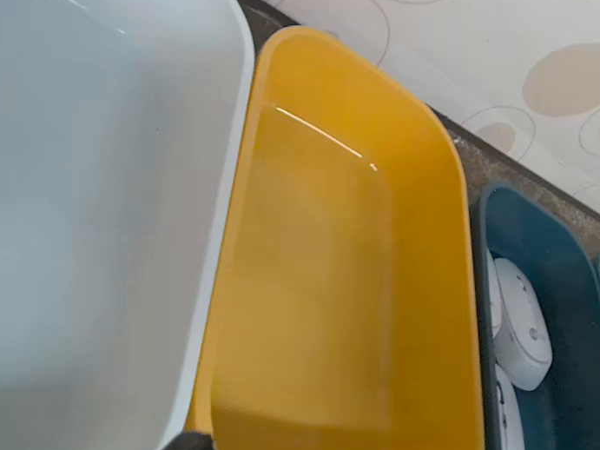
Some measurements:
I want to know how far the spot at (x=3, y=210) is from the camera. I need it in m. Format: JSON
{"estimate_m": 0.281}
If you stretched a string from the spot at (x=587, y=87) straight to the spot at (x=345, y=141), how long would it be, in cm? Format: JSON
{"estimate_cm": 29.1}
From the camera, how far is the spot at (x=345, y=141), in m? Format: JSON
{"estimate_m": 0.410}
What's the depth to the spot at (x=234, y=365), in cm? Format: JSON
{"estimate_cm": 31.6}
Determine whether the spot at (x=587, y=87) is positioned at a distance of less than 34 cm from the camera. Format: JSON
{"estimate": false}
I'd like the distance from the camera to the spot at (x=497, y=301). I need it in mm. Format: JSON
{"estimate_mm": 428}
